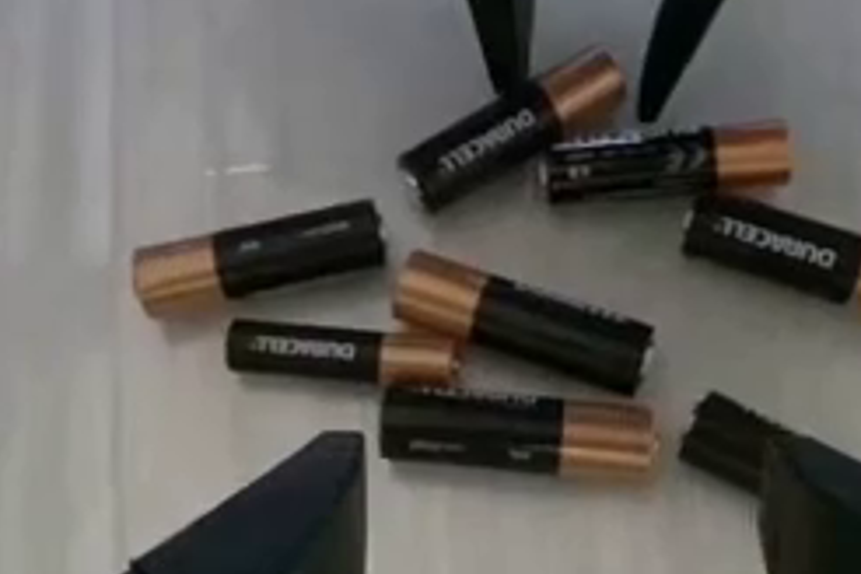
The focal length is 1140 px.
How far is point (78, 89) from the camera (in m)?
0.254
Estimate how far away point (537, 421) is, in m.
0.200
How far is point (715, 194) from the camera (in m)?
0.225
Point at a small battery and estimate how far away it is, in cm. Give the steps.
Pixel: (537, 327)
Edges: (397, 281), (646, 362)
Apparent size = sqrt((646 - 397)^2 + (362 - 281)^2) = 262 px
Actual size: about 4.8 cm
Distance from the camera = focal length * actual size / apparent size = 1140 * 4.8 / 262 = 20.9 cm
